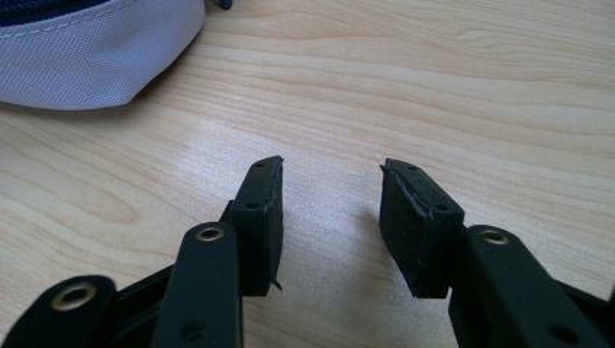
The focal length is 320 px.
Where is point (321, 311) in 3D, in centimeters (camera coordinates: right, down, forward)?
(0.4, 4.2, 9.6)

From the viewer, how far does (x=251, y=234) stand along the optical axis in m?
0.071

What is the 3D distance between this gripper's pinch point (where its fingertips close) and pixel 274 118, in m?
0.043

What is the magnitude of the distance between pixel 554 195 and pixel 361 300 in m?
0.088

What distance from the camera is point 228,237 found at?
6.6cm

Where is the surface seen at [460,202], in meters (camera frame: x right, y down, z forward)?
(0.058, 0.011, 0.118)

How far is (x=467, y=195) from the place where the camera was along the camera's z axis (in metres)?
0.120

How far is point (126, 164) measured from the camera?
119 mm

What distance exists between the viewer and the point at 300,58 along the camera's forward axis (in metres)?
0.154

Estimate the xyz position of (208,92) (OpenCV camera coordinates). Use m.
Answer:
(-0.044, -0.036, 0.140)

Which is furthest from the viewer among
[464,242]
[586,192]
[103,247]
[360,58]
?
[360,58]

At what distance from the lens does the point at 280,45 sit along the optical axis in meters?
0.158

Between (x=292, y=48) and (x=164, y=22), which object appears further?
(x=292, y=48)

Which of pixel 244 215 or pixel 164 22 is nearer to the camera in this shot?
pixel 244 215

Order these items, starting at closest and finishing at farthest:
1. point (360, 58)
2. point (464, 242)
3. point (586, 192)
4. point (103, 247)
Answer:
point (464, 242)
point (103, 247)
point (586, 192)
point (360, 58)

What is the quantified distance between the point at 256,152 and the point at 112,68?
5.9 cm

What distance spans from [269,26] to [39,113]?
4.34 inches

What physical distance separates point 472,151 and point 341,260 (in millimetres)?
73

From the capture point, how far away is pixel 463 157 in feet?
0.421

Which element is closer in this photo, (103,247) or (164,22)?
(103,247)

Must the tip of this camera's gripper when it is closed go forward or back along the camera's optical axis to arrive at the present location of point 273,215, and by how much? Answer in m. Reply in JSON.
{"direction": "back", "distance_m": 0.034}

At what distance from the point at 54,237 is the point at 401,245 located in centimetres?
11.0

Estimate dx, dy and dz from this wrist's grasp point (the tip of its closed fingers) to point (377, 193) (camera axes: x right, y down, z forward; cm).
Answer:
(1.8, 0.1, 0.6)

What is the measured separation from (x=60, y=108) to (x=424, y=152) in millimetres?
137

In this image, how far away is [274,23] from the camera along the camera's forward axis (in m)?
0.167

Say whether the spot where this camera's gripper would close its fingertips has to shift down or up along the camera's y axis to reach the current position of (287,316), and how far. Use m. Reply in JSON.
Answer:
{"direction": "down", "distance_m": 0.037}

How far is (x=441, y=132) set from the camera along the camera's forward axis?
0.442 feet
